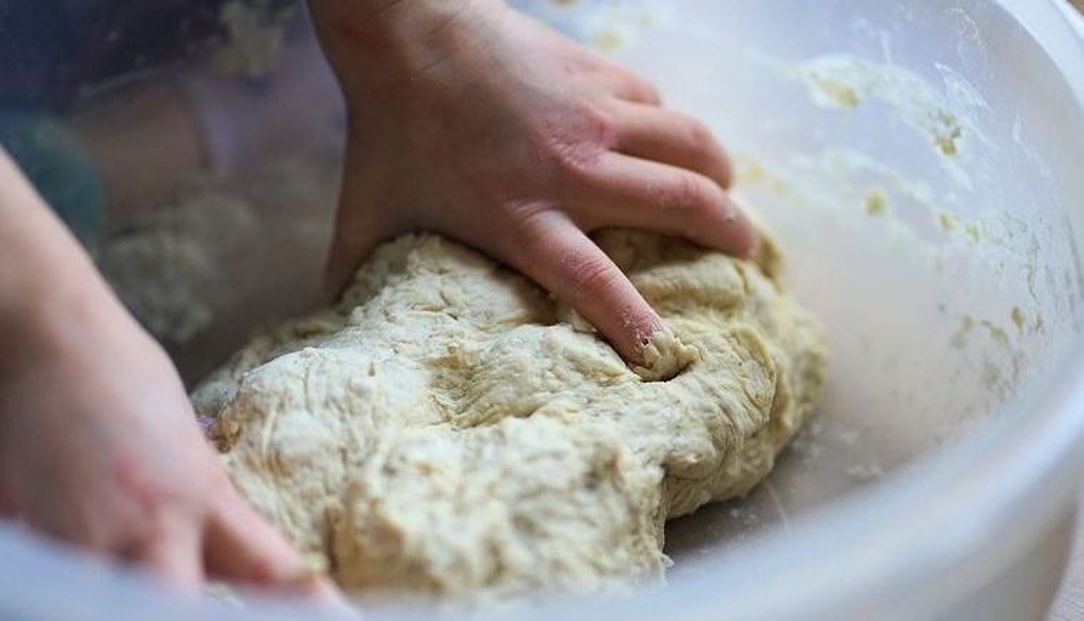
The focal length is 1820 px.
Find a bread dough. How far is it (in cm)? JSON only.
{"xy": [512, 418], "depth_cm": 73.7}
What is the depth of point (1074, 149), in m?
0.757
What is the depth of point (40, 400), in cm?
64.8
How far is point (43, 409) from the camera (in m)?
0.648
